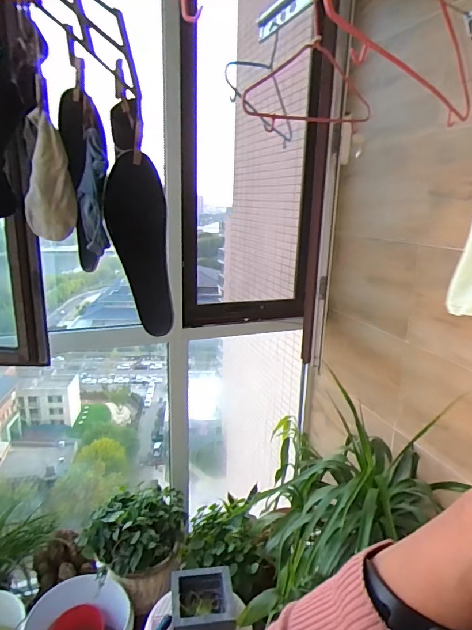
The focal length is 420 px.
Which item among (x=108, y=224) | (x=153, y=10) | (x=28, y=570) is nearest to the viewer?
(x=108, y=224)

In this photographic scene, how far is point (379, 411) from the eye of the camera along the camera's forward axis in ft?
4.45

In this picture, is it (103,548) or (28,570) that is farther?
(28,570)

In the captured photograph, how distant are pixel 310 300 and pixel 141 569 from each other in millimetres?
954

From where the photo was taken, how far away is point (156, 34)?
4.189 ft

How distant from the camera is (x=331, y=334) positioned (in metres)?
1.55

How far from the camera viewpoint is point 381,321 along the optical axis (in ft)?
4.43

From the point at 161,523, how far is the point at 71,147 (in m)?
1.21

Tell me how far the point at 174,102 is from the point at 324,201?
592mm

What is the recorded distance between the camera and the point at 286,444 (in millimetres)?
1558

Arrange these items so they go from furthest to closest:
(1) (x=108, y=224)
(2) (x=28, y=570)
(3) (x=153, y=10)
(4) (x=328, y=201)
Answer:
(2) (x=28, y=570) → (3) (x=153, y=10) → (4) (x=328, y=201) → (1) (x=108, y=224)

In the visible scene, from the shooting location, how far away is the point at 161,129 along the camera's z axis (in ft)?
4.33

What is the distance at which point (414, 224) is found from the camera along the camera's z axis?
1.17 m

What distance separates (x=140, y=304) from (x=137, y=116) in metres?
0.28

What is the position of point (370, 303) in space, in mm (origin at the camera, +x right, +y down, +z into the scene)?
(448, -37, 1389)

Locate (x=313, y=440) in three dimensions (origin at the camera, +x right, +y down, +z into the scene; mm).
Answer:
(291, 471, 1574)

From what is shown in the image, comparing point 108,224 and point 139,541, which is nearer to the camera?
point 108,224

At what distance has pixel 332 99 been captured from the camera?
38.62 inches

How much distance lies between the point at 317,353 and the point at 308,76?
1.02 m

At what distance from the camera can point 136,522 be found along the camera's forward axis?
1310 millimetres

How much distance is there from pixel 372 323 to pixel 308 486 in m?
0.55

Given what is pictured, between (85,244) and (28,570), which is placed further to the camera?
(28,570)

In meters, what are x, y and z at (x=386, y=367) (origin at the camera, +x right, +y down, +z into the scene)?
(0.475, 0.165, 1.322)
